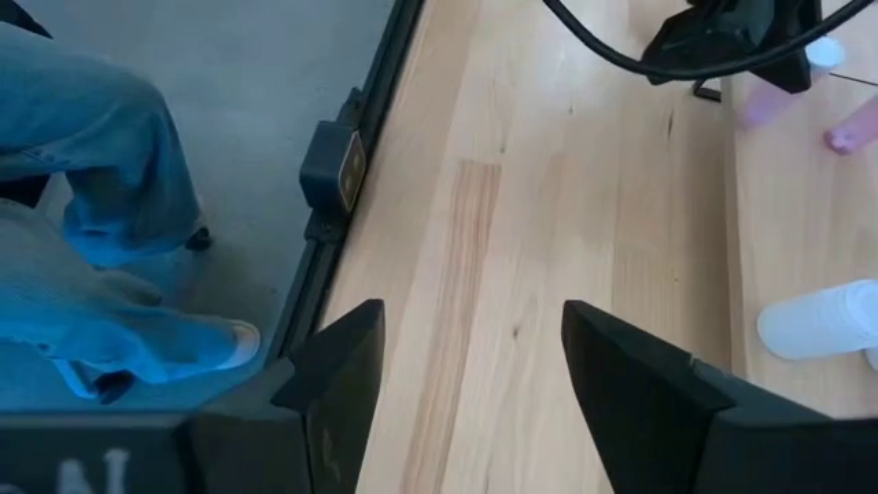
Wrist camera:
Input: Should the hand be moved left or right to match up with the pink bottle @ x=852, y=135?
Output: right
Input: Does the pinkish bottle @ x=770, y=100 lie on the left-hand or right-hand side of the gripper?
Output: right
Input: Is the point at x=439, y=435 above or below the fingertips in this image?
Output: below
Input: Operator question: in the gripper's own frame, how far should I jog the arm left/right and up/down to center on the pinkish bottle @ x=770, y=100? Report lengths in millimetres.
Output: 223 to the right and 43 up
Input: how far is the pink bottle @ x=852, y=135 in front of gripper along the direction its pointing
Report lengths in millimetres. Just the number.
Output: 235
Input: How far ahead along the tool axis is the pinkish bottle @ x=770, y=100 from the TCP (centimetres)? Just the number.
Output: 23.0
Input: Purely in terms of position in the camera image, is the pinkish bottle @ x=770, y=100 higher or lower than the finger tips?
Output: higher
